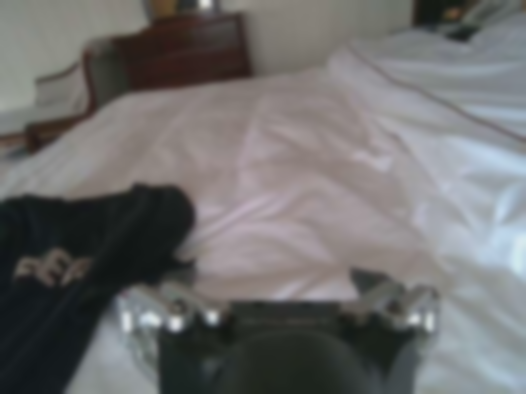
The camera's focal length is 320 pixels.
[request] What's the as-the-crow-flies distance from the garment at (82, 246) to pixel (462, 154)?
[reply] approx. 586 mm
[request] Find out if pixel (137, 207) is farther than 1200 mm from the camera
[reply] nope
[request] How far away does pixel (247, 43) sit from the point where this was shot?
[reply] approx. 2869 mm
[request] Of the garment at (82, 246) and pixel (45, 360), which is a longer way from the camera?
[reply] the garment at (82, 246)
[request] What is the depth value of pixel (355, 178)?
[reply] approx. 577 mm
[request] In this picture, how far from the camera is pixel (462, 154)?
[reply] approx. 424 mm
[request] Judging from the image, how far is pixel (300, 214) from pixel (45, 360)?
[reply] approx. 362 mm
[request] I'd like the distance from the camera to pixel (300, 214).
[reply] approx. 497 mm
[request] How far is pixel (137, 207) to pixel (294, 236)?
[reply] approx. 285 mm
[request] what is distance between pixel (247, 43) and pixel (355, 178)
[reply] approx. 2684 mm
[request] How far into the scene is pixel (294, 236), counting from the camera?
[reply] approx. 459 mm
